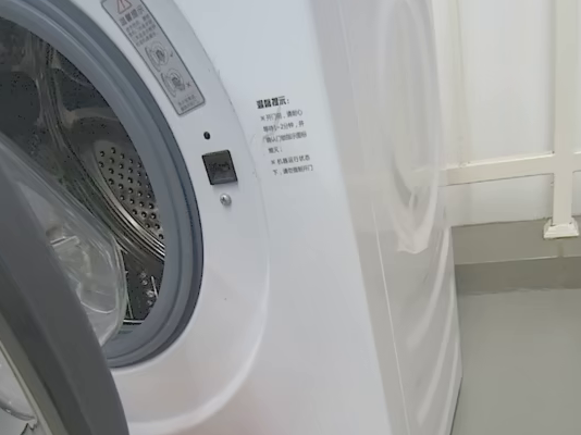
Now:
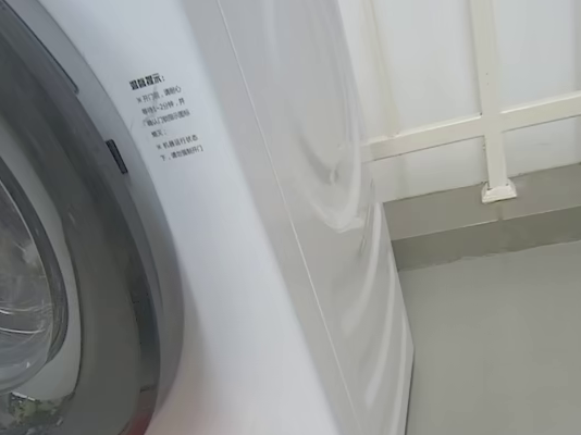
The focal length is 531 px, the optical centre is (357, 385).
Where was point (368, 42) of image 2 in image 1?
[449, 73]
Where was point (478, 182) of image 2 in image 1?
[541, 217]
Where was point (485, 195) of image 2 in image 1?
[548, 230]
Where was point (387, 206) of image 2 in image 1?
[454, 230]
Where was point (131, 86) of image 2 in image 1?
[257, 105]
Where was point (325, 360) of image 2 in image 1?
[391, 374]
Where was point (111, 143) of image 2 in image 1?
[227, 153]
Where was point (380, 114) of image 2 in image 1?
[452, 143]
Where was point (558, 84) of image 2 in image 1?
out of view
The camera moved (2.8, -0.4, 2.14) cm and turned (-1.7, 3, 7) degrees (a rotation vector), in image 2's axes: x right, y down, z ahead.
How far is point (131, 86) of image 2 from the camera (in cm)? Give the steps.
Match in image 1: (257, 105)
Lens distortion: too large to triangulate
Depth ≈ 29.7 cm
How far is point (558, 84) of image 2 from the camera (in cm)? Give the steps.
Match in image 1: out of view, so can't triangulate
Depth ≈ 97.4 cm
